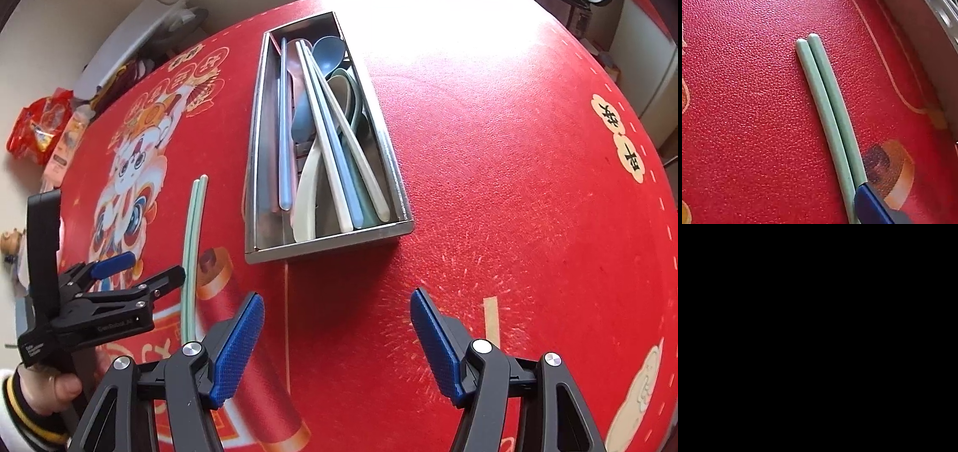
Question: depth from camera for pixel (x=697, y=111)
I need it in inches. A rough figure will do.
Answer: 5 in

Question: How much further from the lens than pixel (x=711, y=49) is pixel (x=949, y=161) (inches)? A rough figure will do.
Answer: 1 in

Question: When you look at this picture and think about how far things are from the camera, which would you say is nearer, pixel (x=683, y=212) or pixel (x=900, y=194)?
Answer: pixel (x=683, y=212)

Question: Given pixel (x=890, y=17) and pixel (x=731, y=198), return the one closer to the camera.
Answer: pixel (x=731, y=198)

